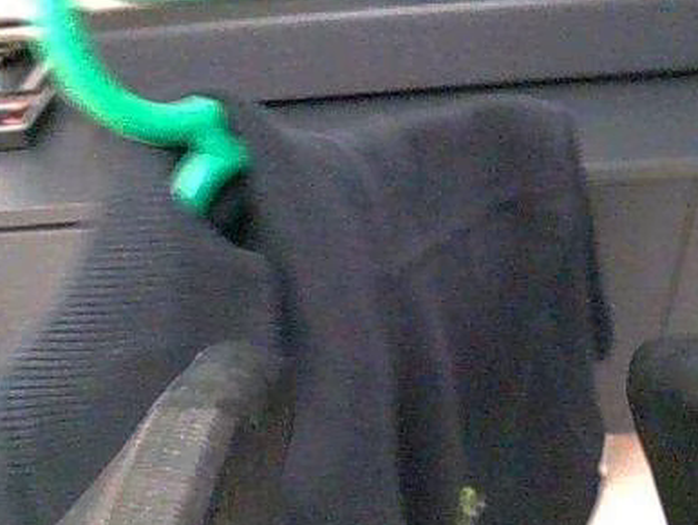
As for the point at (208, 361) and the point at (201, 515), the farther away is the point at (208, 361).
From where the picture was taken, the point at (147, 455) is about 6.7 cm away.
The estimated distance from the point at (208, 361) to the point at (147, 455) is 2.3 cm.
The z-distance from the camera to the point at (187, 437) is 6.9 cm.
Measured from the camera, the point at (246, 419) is 7.6 cm away.
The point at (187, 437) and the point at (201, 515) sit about 0.9 cm from each other.
